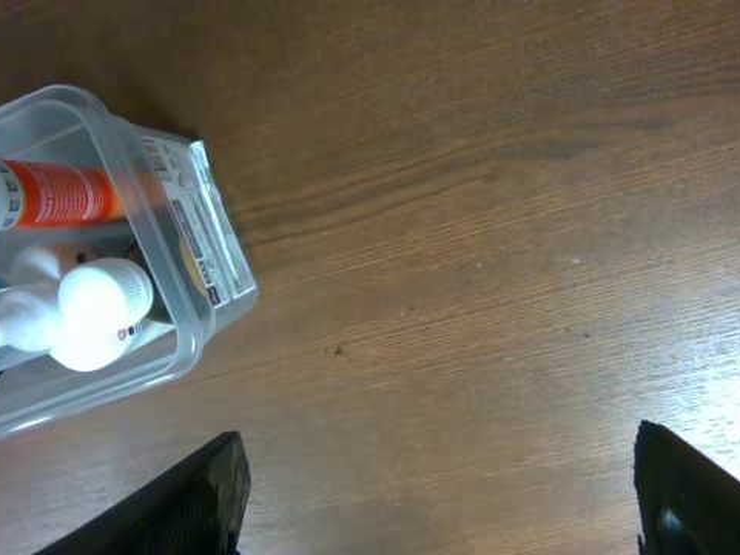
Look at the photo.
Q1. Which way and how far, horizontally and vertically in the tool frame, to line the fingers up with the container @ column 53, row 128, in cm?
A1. left by 16.3 cm and up by 3.9 cm

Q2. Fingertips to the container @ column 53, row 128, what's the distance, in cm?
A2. 22.6 cm

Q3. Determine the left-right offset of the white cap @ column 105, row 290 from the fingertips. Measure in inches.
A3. left by 5.1 in

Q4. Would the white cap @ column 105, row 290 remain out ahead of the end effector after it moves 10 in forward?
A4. no

